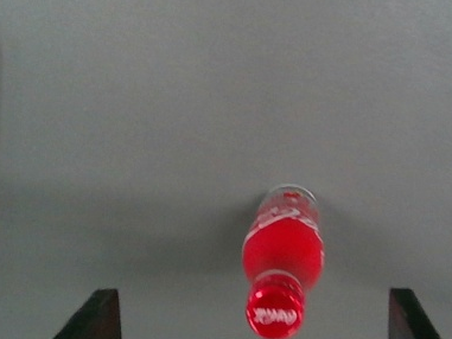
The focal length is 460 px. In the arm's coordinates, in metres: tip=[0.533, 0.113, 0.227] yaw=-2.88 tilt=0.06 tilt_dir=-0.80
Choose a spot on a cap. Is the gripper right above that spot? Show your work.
Cap: at (277, 294)
Spot straight below the gripper: (277, 180)
Offset right in the image ≈ 0.006 m
Offset up in the image ≈ -0.028 m
Image right, in the arm's axes = (cos(yaw), sin(yaw)) = (cos(-2.88), sin(-2.88)) = (-0.966, -0.259)
Image up, in the arm's axes = (-sin(yaw), cos(yaw)) = (0.259, -0.966)
Move = offset right * image right + offset up * image up = 0.006 * (-0.966, -0.259) + (-0.028) * (0.259, -0.966) = (-0.013, 0.025) m
Target = tip + move = (0.533, 0.113) + (-0.013, 0.025) = (0.520, 0.138) m
Distance to move = sqrt((-0.013)^2 + 0.025^2) = 0.028 m
Lined up (within 0.02 m)? 0.028 >= 0.02, so no
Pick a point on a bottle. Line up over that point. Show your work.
Bottle: at (281, 253)
Spot straight below the gripper: (277, 180)
Offset right in the image ≈ 0.007 m
Offset up in the image ≈ -0.020 m
Image right, in the arm's axes = (cos(yaw), sin(yaw)) = (cos(-2.88), sin(-2.88)) = (-0.966, -0.259)
Image up, in the arm's axes = (-sin(yaw), cos(yaw)) = (0.259, -0.966)
Move = offset right * image right + offset up * image up = 0.007 * (-0.966, -0.259) + (-0.020) * (0.259, -0.966) = (-0.012, 0.018) m
Target = tip + move = (0.533, 0.113) + (-0.012, 0.018) = (0.521, 0.131) m
Distance to move = sqrt((-0.012)^2 + 0.018^2) = 0.022 m
Lined up before moving (within 0.02 m)? 0.022 >= 0.02, so no
